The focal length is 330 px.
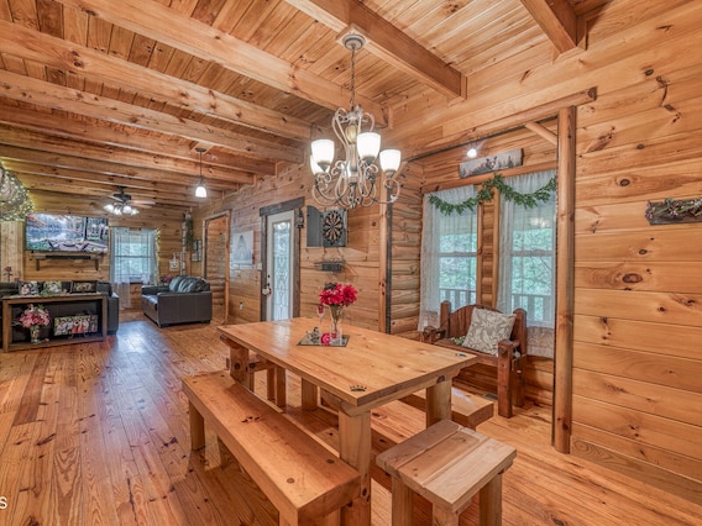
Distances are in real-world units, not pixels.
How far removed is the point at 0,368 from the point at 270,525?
414 centimetres

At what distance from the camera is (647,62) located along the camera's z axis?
1.99 meters

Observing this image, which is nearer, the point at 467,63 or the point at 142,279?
the point at 467,63

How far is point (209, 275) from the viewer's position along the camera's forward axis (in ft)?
26.0

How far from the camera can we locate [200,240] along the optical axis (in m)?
8.62

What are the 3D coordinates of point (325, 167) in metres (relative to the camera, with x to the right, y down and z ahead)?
(-0.17, -0.65, 2.21)

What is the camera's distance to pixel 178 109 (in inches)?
140

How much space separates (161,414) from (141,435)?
13.1 inches

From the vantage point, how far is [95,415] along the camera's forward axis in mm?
2585

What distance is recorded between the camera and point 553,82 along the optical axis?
237 centimetres

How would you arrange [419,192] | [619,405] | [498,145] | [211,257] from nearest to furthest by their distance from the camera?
[619,405]
[498,145]
[419,192]
[211,257]

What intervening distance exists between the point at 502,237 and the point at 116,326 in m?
5.93

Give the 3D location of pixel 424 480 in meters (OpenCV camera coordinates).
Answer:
(0.27, 0.82, 1.25)

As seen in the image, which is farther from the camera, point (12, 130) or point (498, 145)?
point (12, 130)

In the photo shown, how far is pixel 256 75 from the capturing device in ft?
8.27

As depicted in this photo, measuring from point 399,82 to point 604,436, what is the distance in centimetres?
313

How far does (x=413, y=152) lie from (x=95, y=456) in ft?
11.4

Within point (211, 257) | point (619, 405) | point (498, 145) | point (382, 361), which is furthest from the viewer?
point (211, 257)

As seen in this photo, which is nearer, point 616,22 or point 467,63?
point 616,22

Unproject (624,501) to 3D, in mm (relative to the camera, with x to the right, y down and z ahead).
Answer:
(1479, 1296, 1838)

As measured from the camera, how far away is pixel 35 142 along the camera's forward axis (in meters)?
4.12

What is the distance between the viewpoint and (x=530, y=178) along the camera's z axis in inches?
123

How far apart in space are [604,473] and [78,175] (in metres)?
7.95
